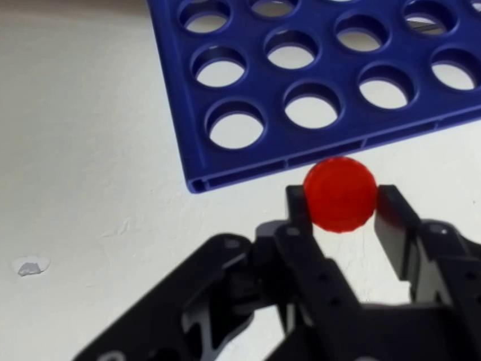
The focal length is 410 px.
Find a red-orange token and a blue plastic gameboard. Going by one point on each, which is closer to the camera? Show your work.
Red-orange token: pixel (340, 185), depth ≈ 15.9 cm
Blue plastic gameboard: pixel (450, 10), depth ≈ 20.1 cm
Comparison: 15.9 < 20.1
Closer: red-orange token
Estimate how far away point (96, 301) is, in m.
0.28
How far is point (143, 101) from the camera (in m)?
0.36
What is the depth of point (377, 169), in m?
0.46
